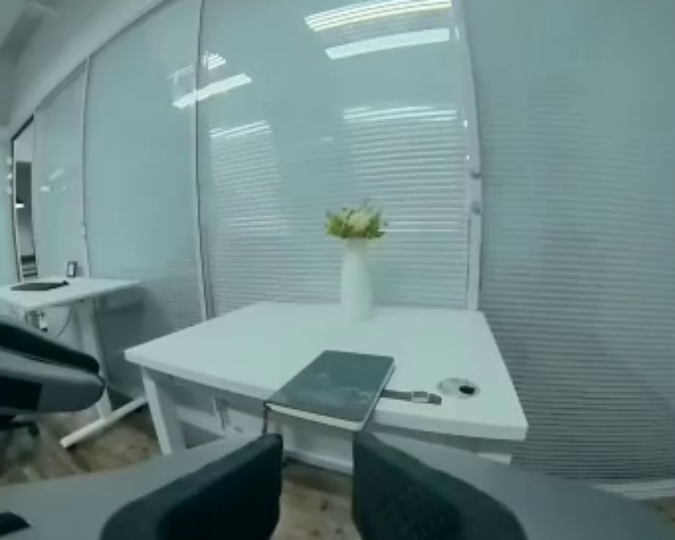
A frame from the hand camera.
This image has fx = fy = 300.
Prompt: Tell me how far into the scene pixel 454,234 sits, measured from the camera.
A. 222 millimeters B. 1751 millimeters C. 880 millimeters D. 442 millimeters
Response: C

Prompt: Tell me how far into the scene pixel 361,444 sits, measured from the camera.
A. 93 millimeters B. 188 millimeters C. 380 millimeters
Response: A

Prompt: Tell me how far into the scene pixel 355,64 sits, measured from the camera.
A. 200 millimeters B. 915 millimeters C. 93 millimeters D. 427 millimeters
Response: B

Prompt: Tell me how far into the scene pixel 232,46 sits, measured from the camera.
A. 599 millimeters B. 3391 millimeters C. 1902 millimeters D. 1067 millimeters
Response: D

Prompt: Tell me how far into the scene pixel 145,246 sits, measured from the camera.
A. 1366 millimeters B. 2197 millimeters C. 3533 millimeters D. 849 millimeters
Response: A

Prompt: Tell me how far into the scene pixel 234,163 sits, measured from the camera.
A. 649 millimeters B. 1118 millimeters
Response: B

